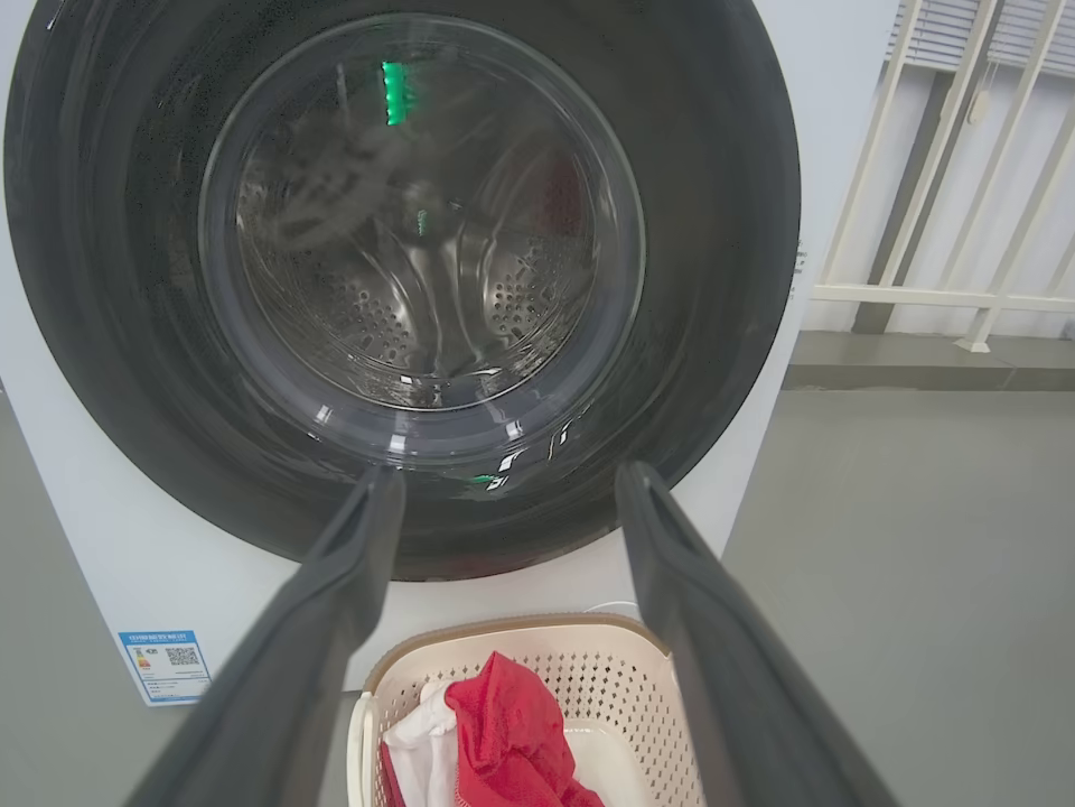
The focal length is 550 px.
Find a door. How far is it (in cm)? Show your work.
Location: (129, 280)
Edges: (26, 290), (787, 290)
Size in the image = 787 − 26 = 761 px
Real size ≈ 49.9 cm
Depth = focal length × real size / size in the image = 550 × 49.9 / 761 = 36.1 cm
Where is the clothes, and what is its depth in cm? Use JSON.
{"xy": [508, 741], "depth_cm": 41.2}
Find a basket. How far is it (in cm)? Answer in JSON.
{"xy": [610, 674], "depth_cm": 57.3}
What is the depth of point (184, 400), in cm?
37.9
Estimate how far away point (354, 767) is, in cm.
40.9
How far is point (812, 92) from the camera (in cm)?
36.2
